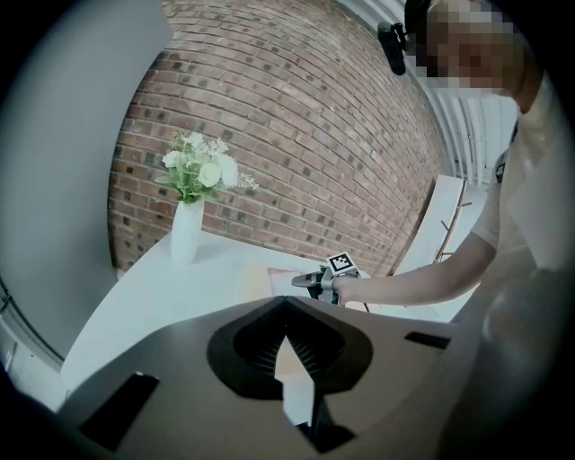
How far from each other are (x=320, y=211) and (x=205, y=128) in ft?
2.092

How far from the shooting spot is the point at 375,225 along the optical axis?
2.838ft

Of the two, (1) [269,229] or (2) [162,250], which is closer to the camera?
(2) [162,250]

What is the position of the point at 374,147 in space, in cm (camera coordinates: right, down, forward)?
(52.4, -48.3, 63.6)

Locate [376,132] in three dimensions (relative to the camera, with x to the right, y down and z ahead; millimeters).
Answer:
(543, -576, 603)

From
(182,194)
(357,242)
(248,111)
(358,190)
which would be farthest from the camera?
(357,242)

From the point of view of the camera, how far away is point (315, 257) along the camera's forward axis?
0.799 metres

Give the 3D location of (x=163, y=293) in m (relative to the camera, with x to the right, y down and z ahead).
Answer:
(-0.265, 0.139, 0.224)

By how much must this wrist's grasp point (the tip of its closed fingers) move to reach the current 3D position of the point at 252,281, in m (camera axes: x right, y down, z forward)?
(-0.091, 0.078, 0.219)

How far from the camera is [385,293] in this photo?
0.812 ft

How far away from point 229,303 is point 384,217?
1075 millimetres

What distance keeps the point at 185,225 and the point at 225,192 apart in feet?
0.913

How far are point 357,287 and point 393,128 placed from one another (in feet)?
3.394

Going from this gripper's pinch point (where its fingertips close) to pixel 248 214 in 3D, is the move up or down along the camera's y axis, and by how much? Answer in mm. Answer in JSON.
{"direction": "up", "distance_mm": 124}

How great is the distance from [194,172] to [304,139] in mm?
501

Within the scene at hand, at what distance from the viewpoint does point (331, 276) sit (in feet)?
1.080

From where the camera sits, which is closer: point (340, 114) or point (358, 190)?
point (340, 114)

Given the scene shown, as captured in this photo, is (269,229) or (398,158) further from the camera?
(398,158)

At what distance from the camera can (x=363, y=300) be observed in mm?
277

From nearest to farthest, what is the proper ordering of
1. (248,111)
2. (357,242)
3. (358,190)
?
(248,111) → (358,190) → (357,242)

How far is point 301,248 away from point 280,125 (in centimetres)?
60.6

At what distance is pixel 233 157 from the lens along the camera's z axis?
1.581 ft

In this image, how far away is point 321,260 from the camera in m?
0.821

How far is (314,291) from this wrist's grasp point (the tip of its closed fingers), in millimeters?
296

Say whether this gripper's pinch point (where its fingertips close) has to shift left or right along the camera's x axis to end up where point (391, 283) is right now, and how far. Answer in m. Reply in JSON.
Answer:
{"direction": "right", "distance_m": 0.233}

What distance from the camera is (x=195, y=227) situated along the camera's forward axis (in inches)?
12.30

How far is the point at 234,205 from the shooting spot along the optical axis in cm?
55.4
